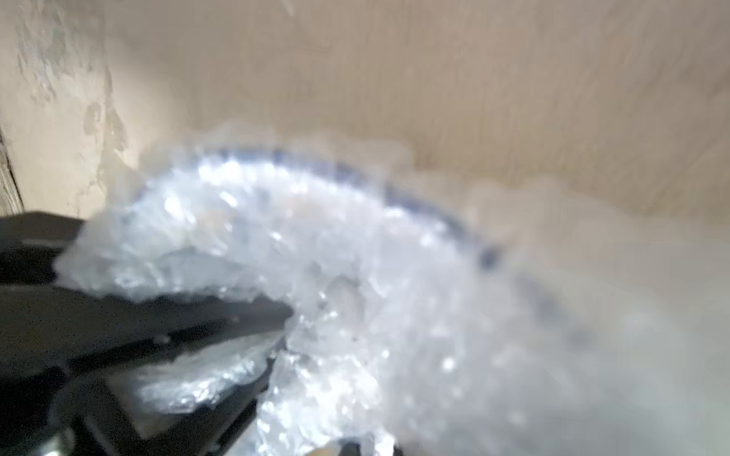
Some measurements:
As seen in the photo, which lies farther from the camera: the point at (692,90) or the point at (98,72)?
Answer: The point at (98,72)
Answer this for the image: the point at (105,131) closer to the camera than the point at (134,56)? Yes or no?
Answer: No
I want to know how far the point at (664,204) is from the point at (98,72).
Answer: 23.4 cm
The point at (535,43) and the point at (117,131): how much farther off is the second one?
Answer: 11.6 cm
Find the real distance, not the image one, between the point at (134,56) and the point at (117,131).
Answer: 4.4 cm
